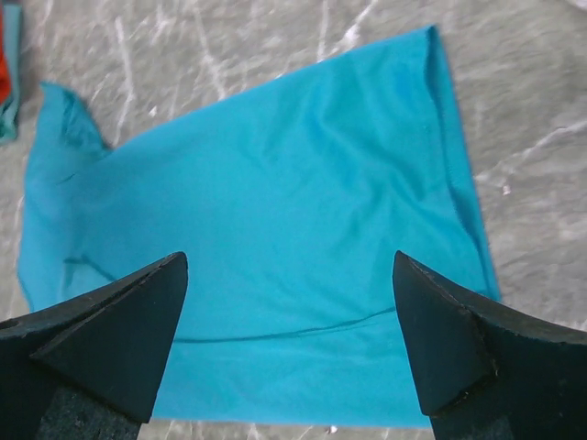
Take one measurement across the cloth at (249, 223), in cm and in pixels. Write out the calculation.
Actual span ≈ 32.9 cm
Endpoints: (231, 97), (279, 422)
Span in pixels = √((279 − 231)² + (422 − 97)²) = 329 px
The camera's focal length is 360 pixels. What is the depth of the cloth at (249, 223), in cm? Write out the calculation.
Distance = focal length × actual span ÷ span in pixels = 360 × 32.9 ÷ 329 = 36.0 cm
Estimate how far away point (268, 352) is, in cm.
35.6
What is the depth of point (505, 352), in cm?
6.7
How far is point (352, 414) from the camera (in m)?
0.325
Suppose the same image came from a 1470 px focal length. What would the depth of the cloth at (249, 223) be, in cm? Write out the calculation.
Distance = focal length × actual span ÷ span in pixels = 1470 × 32.9 ÷ 329 = 147.0 cm
